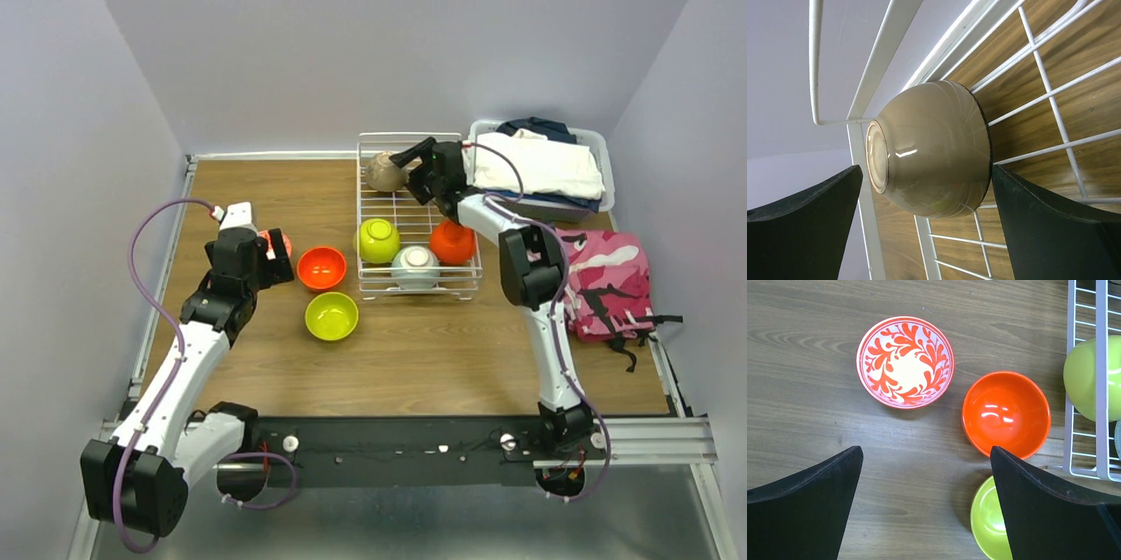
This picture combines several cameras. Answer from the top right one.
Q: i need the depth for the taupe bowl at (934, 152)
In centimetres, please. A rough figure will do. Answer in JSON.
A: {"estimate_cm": 13}
